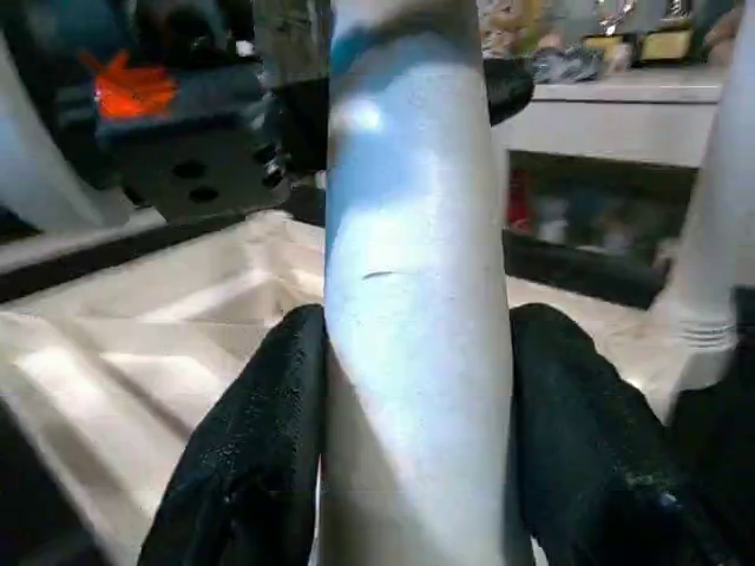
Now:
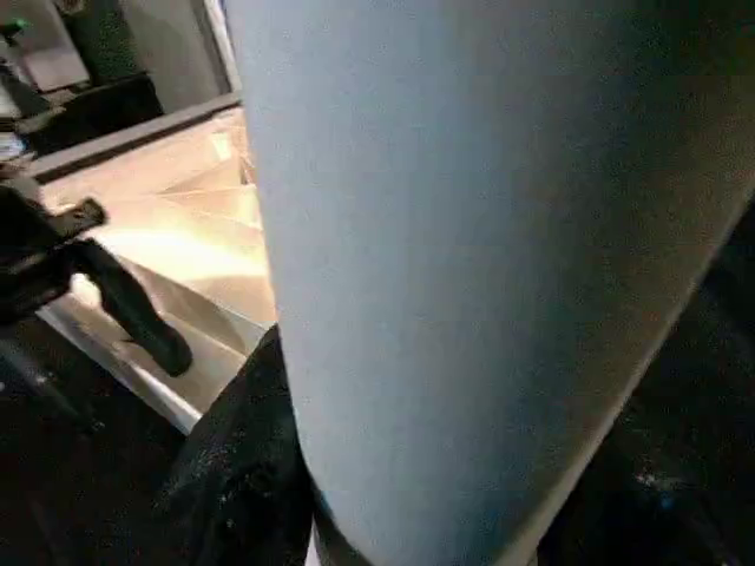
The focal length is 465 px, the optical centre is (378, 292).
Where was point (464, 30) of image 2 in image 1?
out of view
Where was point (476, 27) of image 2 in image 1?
out of view
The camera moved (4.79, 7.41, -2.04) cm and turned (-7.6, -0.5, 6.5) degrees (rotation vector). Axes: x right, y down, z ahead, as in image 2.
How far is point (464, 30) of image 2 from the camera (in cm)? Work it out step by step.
In image 1: out of view, so can't triangulate
Depth: about 3.4 cm
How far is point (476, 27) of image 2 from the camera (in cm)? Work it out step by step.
In image 1: out of view, so can't triangulate
Depth: about 3.3 cm
